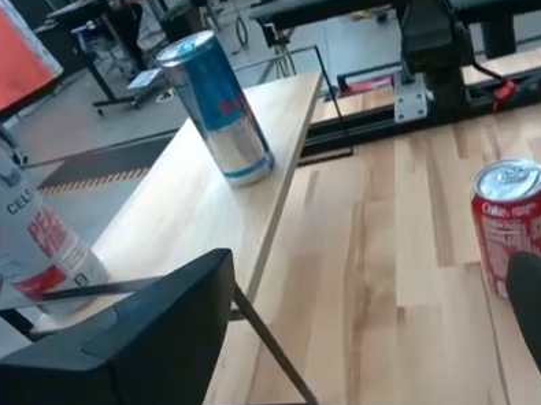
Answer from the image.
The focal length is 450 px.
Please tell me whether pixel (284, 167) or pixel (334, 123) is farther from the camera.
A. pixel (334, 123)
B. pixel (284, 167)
A
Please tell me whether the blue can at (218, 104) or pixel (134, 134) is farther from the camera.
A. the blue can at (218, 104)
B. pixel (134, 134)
B
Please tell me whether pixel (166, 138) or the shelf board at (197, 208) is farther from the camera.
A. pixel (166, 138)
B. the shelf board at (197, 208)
A
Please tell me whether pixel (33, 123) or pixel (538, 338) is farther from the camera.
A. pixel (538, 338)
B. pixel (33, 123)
B
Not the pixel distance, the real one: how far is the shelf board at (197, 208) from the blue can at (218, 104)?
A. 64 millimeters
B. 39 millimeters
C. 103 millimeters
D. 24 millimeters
C
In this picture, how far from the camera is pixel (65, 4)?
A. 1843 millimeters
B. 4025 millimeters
B
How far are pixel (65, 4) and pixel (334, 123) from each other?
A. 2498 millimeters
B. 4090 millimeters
B
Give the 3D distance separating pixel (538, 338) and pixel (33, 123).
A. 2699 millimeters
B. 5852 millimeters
B
